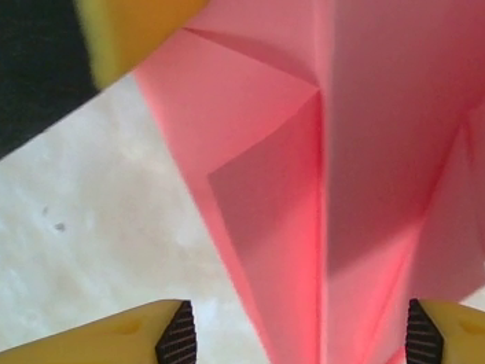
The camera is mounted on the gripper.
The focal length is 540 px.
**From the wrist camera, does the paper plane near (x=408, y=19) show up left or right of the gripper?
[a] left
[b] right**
b

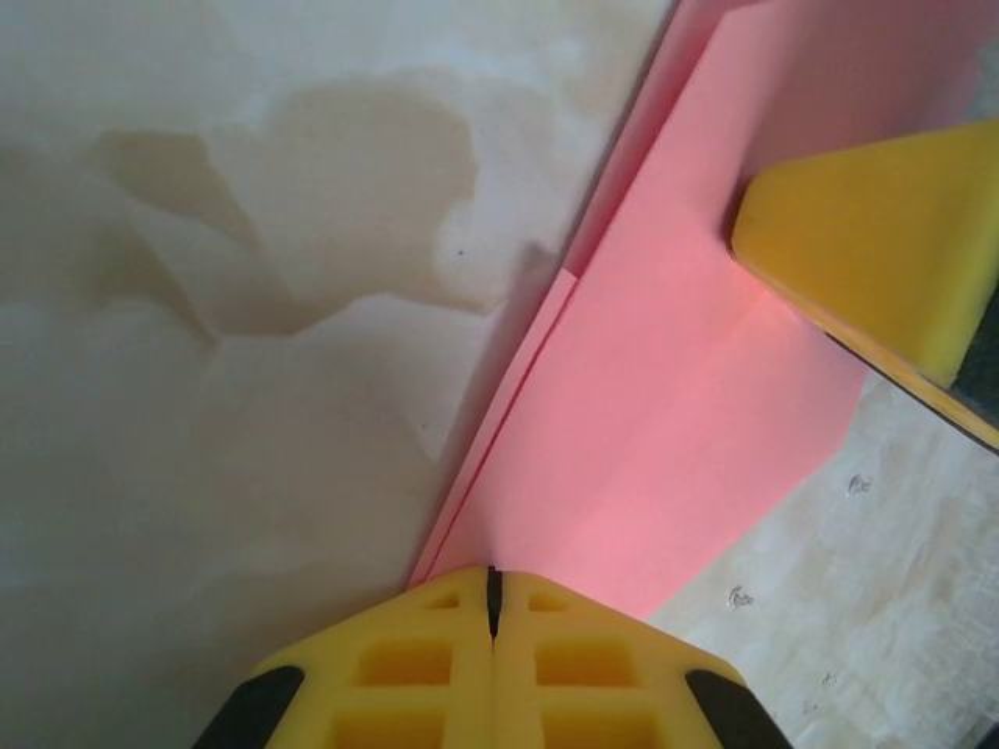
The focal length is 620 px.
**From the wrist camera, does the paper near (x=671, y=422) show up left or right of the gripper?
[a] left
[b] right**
b

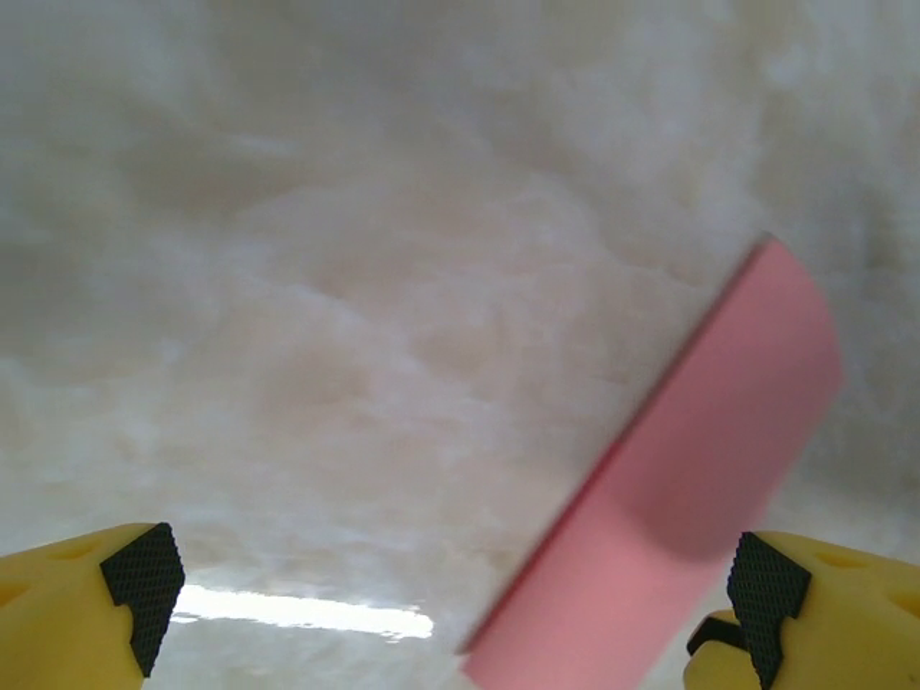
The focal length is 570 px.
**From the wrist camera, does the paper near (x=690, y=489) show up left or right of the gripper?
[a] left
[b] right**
b

